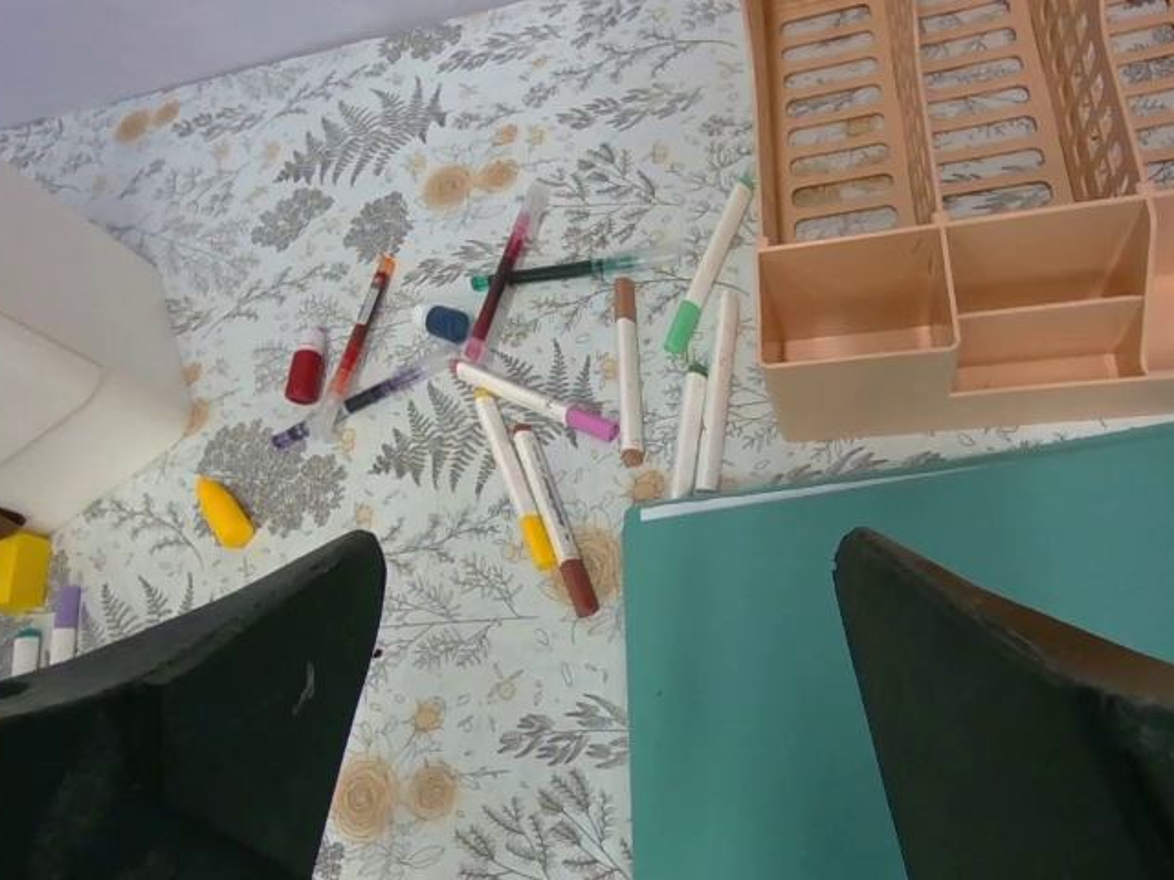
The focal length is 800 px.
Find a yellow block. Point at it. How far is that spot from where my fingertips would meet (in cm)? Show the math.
Where the fingertips would meet: pixel (608, 546), depth ≈ 14.9 cm
Yellow block: pixel (19, 554), depth ≈ 54.3 cm
Ahead = object depth - fingertip depth = 54.3 - 14.9 = 39.4 cm
Right of the fingertips ≈ -41.0 cm
Down from the fingertips ≈ 5.5 cm
Distance = √(ahead² + right² + down²) = √(39.4² + (-41.0)² + 5.5²) = 57.1 cm
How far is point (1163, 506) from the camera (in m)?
0.350
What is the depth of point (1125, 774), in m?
0.065
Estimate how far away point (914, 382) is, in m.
0.358
